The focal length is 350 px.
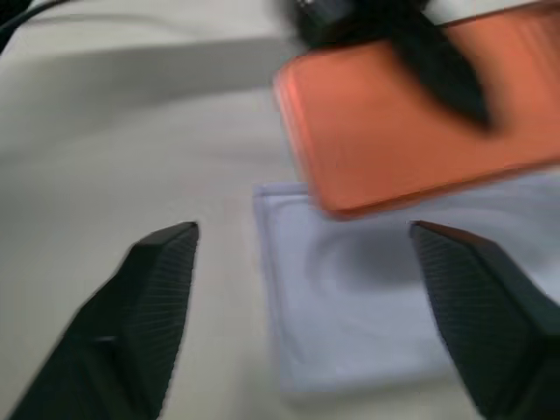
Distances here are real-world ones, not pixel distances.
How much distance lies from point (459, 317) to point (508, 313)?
0.59 inches

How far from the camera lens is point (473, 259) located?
0.072 metres

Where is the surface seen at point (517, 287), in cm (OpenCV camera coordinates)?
(4.5, 1.4, 6.4)

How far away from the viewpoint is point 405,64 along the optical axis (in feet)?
0.492

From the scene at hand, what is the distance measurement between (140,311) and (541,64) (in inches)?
7.02

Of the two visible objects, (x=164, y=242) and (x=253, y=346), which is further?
(x=253, y=346)

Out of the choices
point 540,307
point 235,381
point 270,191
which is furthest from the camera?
point 270,191

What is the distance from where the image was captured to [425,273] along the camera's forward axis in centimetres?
9.5

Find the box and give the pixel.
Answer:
(350,315)

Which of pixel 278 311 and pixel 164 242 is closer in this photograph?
pixel 164 242

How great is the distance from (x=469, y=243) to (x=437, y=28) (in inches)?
4.64

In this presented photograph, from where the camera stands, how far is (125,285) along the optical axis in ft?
0.213

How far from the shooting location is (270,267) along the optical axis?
173 millimetres

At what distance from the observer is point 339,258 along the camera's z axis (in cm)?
17.7

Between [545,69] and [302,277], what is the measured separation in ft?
0.456

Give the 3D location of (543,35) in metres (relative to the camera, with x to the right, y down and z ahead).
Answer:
(0.116, -0.076, 0.148)

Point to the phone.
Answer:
[328, 19]

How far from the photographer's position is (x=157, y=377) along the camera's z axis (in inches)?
2.67

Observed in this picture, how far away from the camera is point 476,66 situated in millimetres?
146
